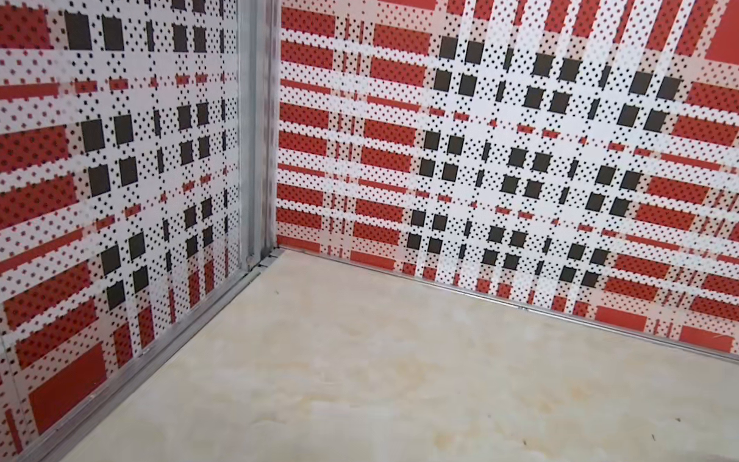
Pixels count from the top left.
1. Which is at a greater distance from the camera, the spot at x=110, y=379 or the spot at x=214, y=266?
The spot at x=214, y=266.
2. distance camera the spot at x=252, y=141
Around 0.547 m.
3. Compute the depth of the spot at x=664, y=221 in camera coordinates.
Around 0.498 m.
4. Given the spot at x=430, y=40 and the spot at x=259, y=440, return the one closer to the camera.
The spot at x=259, y=440.
